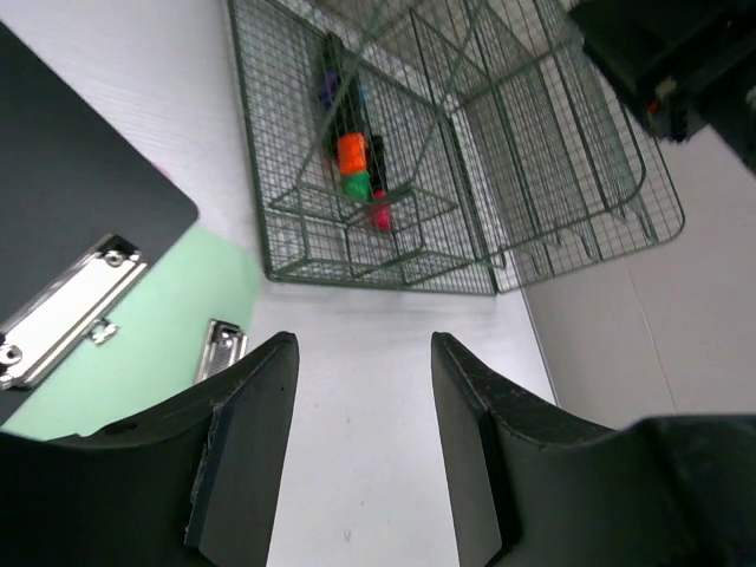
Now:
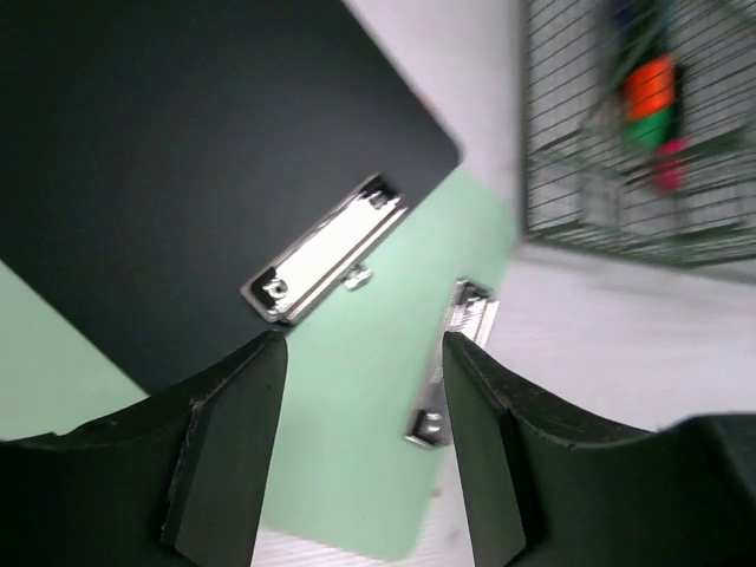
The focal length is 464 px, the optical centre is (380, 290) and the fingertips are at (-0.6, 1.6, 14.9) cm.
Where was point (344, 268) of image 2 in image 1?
[87, 324]
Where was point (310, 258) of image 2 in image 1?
[45, 319]
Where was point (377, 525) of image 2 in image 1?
out of view
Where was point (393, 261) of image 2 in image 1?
[140, 312]
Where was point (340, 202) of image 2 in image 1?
[74, 263]
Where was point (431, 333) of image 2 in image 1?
[191, 371]
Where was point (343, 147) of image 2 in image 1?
[72, 211]
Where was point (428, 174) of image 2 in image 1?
[166, 231]
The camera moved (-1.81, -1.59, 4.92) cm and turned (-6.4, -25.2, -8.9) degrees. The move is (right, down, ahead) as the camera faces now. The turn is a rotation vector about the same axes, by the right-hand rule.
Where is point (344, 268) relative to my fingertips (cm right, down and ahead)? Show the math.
Match in image 1: (87, 324)
Lens distortion: small
With the camera's turn undone = (87, 324) rotated by (6.4, 25.2, 8.9) degrees = (324, 246)
Parallax in y = 246 - 268 = -22 px
Pixels from centre = 246 - 290 = -44 px
Depth = (focal length × move down - pixels from centre × move ahead) / parallax = (464 × (-1.59) - (-44) × 4.92) / (-22) = (-737.76 - (-216.48)) / (-22) = -521.28 / (-22) = 23.7 cm
Right of the camera = (x - centre x) × depth / focal length = (344 - 380) × 23.7 / 464 = -1.8 cm
Down from the camera = (y - centre y) × depth / focal length = (268 - 290) × 23.7 / 464 = -1.1 cm
Offset = (right, down, depth) - fingertips = (-1.8, -1.1, 23.7) - (-0.6, 1.6, 14.9) = (-1.2, -2.7, 8.8) cm
If I closed now, would that point be between the fingertips? no
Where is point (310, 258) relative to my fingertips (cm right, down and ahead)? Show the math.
Match in image 1: (45, 319)
Lens distortion: small
With the camera's turn undone = (45, 319) rotated by (6.4, 25.2, 8.9) degrees = (295, 237)
Parallax in y = 237 - 258 = -21 px
Pixels from centre = 237 - 290 = -53 px
Depth = (focal length × move down - pixels from centre × move ahead) / parallax = (464 × (-1.59) - (-53) × 4.92) / (-21) = (-737.76 - (-260.76)) / (-21) = -477 / (-21) = 22.7 cm
Right of the camera = (x - centre x) × depth / focal length = (310 - 380) × 22.7 / 464 = -3.4 cm
Down from the camera = (y - centre y) × depth / focal length = (258 - 290) × 22.7 / 464 = -1.6 cm
Offset = (right, down, depth) - fingertips = (-3.4, -1.6, 22.7) - (-0.6, 1.6, 14.9) = (-2.8, -3.2, 7.8) cm
If I closed now, would that point be between the fingertips? no
